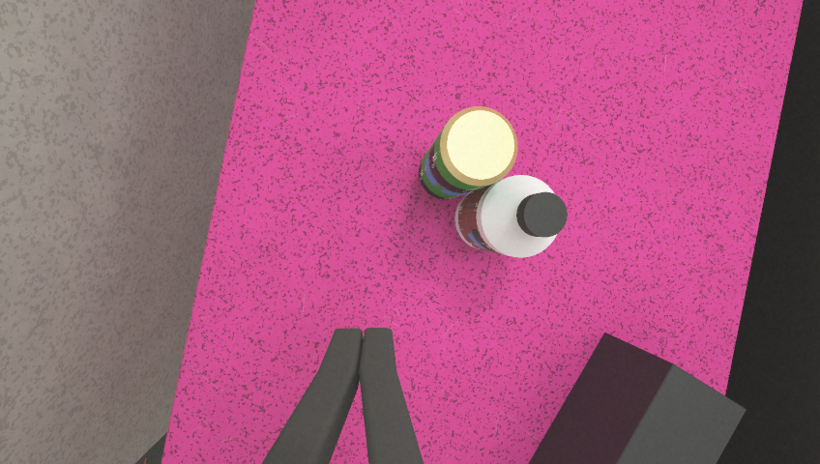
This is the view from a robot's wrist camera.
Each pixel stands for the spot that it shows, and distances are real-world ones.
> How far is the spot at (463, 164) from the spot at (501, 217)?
5 cm
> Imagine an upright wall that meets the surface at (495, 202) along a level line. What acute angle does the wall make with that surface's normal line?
55 deg
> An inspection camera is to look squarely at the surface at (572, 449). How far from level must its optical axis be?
0 deg
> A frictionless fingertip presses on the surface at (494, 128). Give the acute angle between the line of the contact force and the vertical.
0 deg
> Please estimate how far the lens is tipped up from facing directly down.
5 deg
